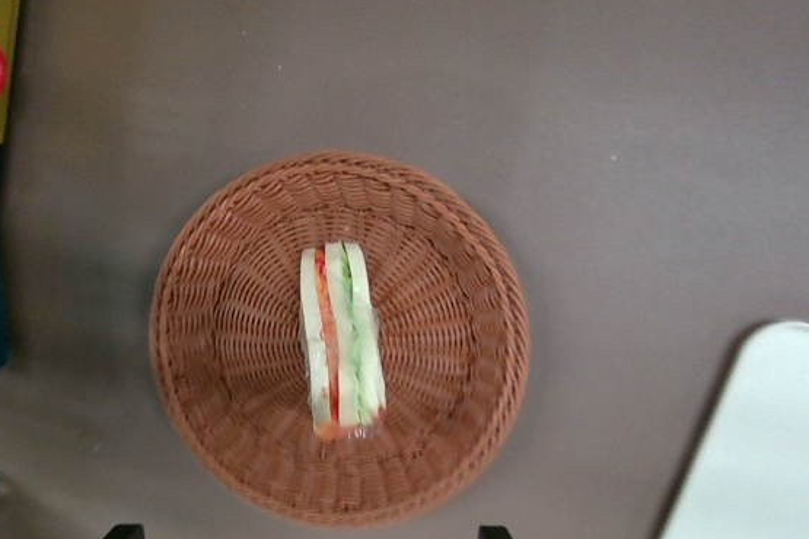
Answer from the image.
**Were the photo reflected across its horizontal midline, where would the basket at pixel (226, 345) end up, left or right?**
Left

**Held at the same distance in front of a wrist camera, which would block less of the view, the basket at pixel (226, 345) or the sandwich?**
The sandwich

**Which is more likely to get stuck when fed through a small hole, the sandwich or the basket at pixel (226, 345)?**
The basket

